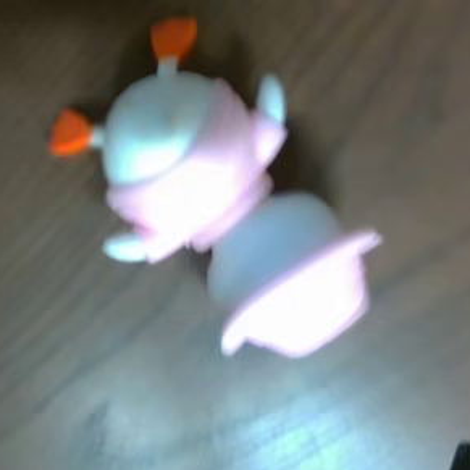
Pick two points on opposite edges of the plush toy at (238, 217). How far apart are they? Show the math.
Actual span: about 10.2 cm
Opposite edges: (123, 93), (343, 329)
Apparent span = sqrt((343 - 123)^2 + (329 - 93)^2) = 323 px
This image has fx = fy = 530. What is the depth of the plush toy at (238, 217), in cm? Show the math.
Depth = focal length * actual span / apparent span = 530 * 10.2 / 323 = 16.7 cm
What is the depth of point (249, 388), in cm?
22.5
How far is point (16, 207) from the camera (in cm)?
19.8
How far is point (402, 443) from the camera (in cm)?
23.7
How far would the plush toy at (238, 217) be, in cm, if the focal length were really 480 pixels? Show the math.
Depth = focal length * actual span / apparent span = 480 * 10.2 / 323 = 15.2 cm
